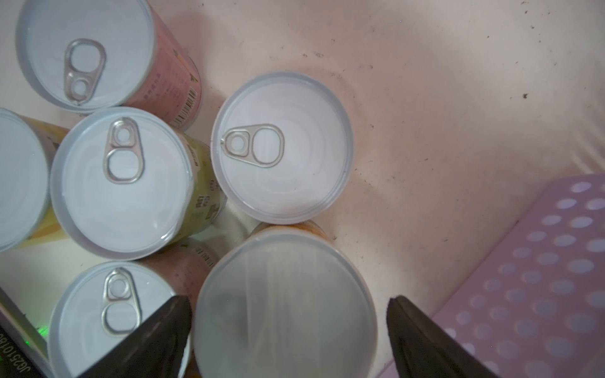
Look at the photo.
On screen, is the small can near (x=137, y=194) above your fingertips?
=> Yes
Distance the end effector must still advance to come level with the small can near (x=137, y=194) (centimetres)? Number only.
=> 3.6
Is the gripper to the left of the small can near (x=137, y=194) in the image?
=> No
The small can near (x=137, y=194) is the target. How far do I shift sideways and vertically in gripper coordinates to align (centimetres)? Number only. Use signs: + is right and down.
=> (-8.3, -3.5)
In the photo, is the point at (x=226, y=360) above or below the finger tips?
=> Below
